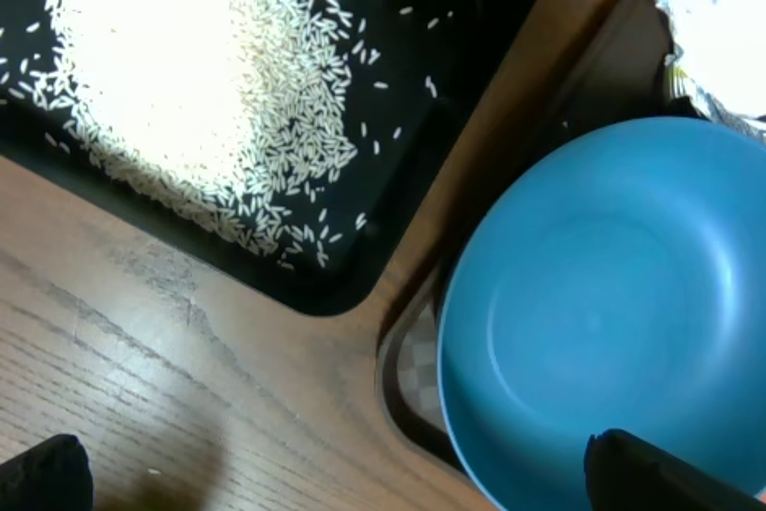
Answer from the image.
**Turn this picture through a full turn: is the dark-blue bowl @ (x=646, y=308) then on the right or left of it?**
right

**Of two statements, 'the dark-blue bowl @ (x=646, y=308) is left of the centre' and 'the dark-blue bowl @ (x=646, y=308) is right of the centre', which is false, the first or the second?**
the first

